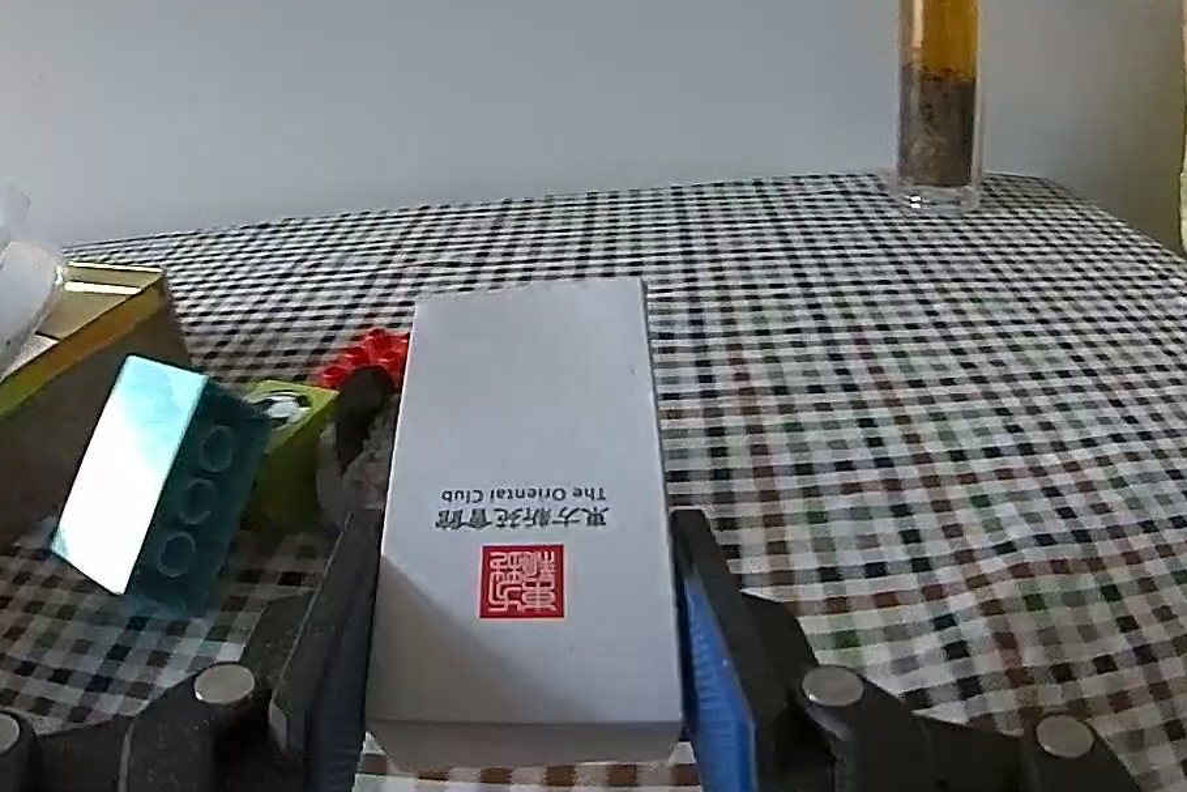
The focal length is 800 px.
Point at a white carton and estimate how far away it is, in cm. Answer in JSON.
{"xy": [525, 510], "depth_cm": 10.9}
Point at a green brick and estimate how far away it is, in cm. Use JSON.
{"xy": [290, 445], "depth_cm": 22.9}
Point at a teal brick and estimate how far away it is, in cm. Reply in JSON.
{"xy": [166, 484], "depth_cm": 18.8}
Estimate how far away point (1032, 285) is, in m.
0.34
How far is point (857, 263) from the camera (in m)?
0.38
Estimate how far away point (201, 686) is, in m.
0.07
